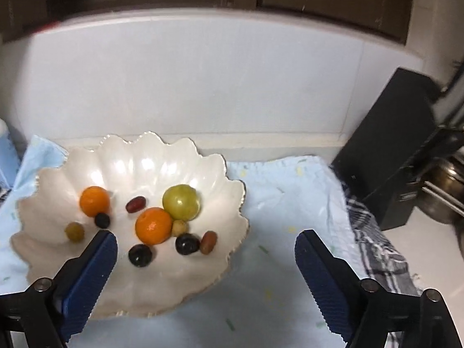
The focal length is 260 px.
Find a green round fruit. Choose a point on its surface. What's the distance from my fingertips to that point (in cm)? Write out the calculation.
Where the fingertips would meet: at (208, 229), depth ≈ 12.9 cm
Green round fruit: at (180, 202), depth ≈ 30.8 cm
Ahead = object depth − fingertip depth = 30.8 − 12.9 = 17.9 cm
Right of the fingertips ≈ -3.2 cm
Down from the fingertips ≈ 1.6 cm
Distance = √(ahead² + right² + down²) = √(17.9² + (-3.2)² + 1.6²) = 18.3 cm
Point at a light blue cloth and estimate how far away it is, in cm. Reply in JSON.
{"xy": [251, 344], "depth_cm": 20.4}
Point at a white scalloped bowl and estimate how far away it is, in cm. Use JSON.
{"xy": [143, 167], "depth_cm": 38.1}
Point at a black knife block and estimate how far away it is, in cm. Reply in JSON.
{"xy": [378, 161], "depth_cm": 31.2}
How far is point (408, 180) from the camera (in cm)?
27.3
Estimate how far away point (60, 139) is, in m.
0.391
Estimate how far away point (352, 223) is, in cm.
33.4
